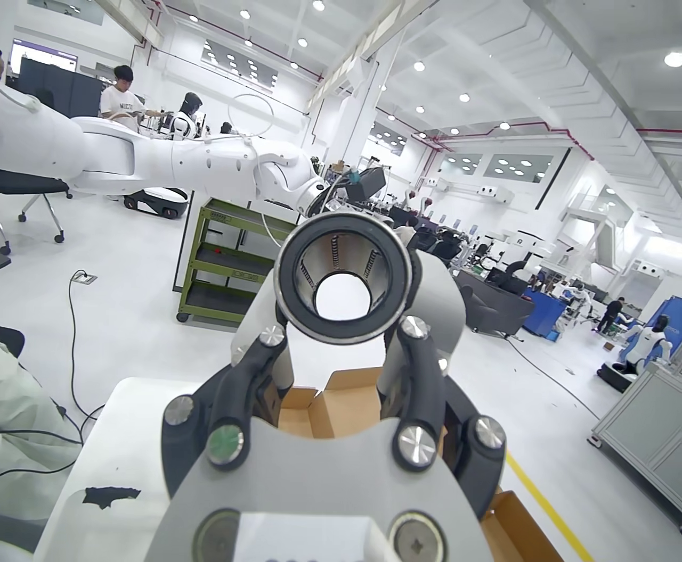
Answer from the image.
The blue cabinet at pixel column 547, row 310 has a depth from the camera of 364 cm.
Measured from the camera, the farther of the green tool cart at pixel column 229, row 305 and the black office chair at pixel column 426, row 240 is the black office chair.
